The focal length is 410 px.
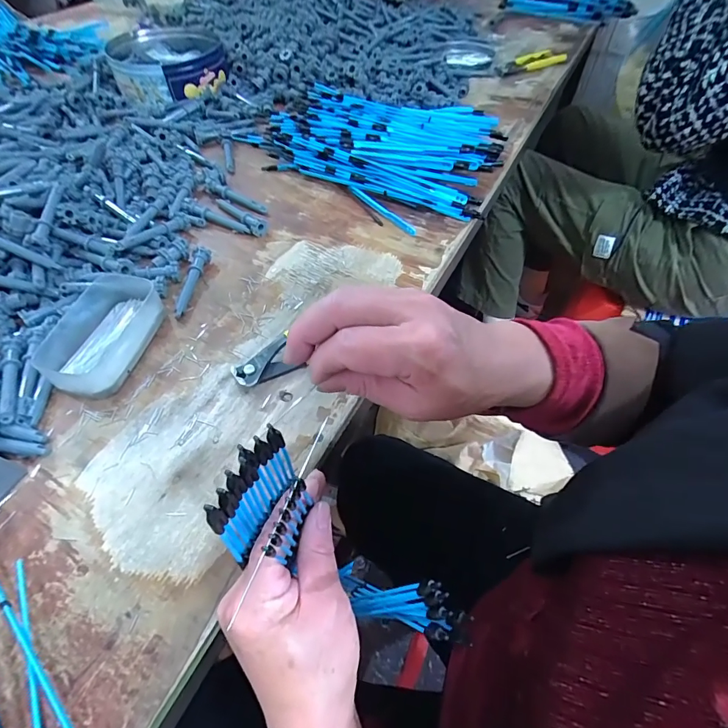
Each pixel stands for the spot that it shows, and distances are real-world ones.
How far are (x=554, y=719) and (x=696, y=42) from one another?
2.546 feet

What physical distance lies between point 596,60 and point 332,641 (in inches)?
56.74

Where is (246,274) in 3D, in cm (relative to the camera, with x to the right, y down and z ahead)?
(-13.3, -10.1, 47.0)

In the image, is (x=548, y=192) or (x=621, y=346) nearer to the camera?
(x=621, y=346)

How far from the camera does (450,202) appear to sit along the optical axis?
0.533 meters

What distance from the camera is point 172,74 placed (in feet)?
2.350

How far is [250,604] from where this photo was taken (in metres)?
0.197

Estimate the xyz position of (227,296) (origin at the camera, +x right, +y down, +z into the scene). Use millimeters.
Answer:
(-147, -73, 446)

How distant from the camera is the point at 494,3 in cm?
116.9

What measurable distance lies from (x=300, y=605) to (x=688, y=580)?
16.9 centimetres

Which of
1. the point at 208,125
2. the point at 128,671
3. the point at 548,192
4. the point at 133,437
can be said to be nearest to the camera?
the point at 128,671

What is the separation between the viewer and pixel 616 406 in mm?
269

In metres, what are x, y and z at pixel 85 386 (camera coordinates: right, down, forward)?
(-0.238, 0.020, 0.354)

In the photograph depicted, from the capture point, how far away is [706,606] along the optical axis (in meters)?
0.156

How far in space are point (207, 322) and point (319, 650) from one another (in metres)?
0.321

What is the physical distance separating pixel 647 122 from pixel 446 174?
320mm

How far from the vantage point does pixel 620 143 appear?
1014 mm

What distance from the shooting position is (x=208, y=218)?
1.732 ft

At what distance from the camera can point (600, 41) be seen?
1032 millimetres

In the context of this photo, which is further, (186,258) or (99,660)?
(186,258)

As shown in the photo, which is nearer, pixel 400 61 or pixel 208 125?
pixel 208 125

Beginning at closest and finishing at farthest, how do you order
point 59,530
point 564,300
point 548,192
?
point 59,530 < point 548,192 < point 564,300

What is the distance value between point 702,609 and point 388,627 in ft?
3.078
